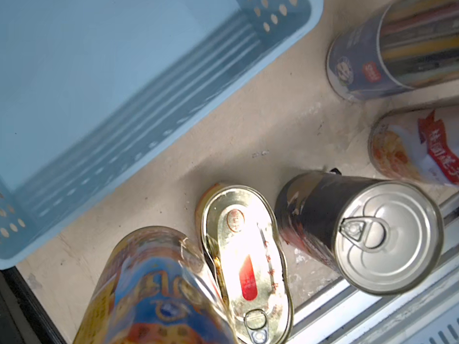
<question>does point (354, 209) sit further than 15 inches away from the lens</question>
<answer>No.</answer>
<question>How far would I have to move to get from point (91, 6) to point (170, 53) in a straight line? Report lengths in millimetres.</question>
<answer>78 millimetres.</answer>
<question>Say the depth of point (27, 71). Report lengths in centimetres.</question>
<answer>27 centimetres.</answer>
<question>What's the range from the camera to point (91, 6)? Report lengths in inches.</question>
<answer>11 inches.</answer>
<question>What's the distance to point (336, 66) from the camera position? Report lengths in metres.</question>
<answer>0.32 metres.</answer>
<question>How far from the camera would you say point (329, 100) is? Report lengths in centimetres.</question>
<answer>34 centimetres.</answer>
